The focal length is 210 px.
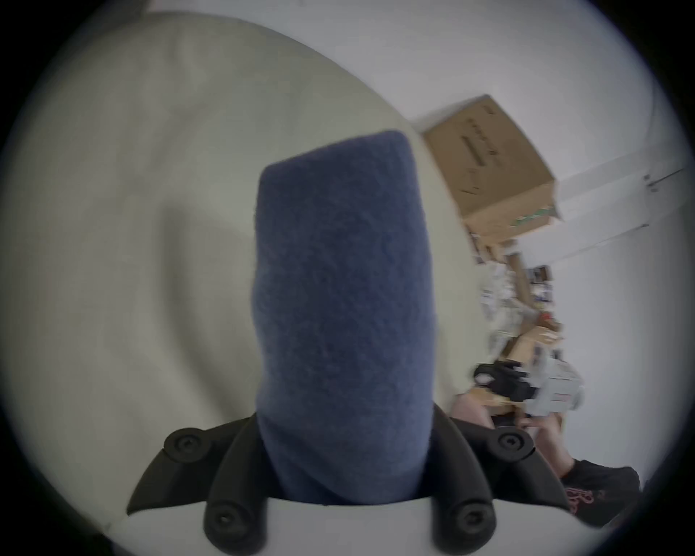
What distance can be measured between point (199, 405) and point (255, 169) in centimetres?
22.7

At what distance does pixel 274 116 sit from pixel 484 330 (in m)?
0.83

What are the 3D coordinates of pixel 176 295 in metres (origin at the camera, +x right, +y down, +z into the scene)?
(-0.126, 0.012, 0.118)

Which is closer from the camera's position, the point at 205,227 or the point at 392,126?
the point at 205,227

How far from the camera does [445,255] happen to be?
1.604ft

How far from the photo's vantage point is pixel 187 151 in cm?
13.5

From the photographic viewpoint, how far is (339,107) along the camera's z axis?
0.36 meters

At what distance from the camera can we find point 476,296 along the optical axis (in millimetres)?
633

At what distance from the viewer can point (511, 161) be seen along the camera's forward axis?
24.02 inches

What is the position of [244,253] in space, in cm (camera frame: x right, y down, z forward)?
(-8.9, -2.2, 16.3)

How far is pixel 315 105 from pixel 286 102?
0.08 m

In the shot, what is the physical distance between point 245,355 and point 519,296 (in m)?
1.98

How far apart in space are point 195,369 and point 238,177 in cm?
17.8

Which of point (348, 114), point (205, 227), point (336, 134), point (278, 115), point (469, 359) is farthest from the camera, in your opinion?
point (469, 359)

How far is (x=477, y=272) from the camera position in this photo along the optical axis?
742 millimetres

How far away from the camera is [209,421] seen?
10.8cm

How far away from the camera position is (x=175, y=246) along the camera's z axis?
123 mm

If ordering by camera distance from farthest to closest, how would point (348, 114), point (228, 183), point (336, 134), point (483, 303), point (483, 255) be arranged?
point (483, 255), point (483, 303), point (348, 114), point (336, 134), point (228, 183)

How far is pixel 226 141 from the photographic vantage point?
0.547 feet

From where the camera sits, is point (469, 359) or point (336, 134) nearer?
point (336, 134)

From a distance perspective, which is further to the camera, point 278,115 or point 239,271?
point 278,115

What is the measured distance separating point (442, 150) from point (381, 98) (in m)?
0.41

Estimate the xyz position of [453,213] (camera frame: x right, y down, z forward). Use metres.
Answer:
(0.429, -0.265, 0.738)
